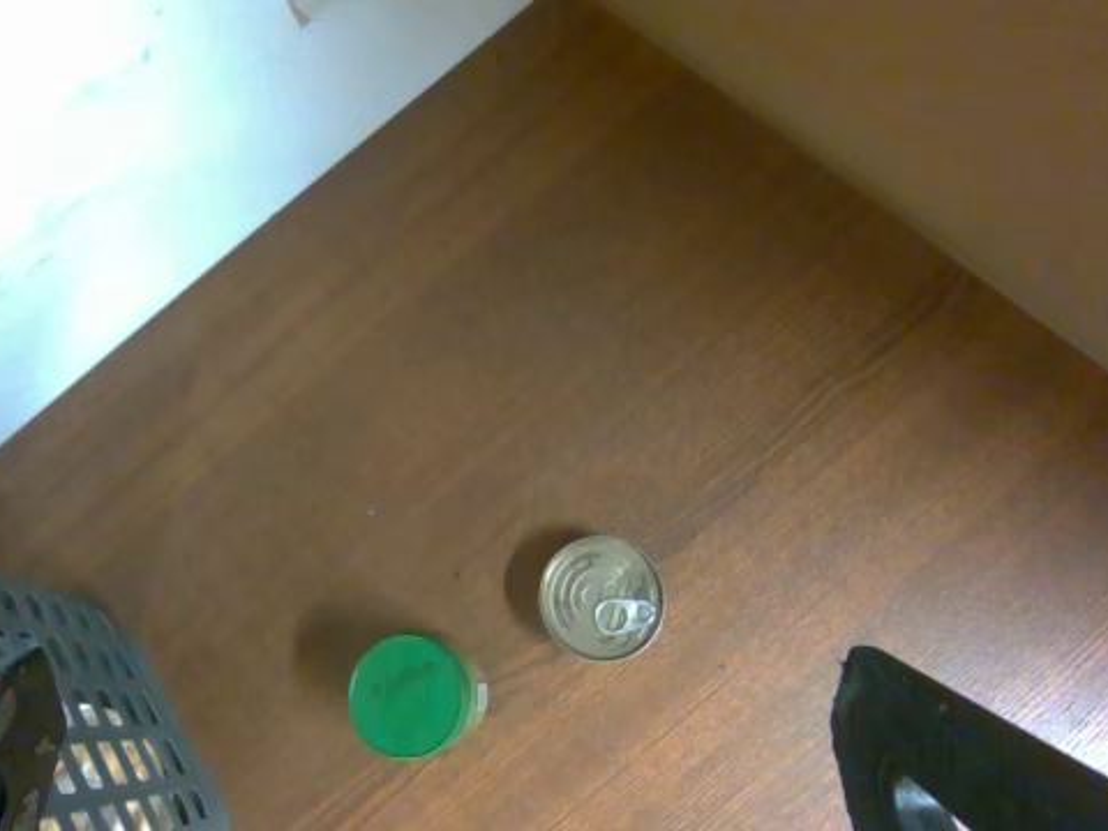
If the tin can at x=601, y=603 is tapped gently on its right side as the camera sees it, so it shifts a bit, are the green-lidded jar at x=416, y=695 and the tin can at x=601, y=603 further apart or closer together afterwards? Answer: closer together
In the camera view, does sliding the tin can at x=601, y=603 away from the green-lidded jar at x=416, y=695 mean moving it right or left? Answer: right
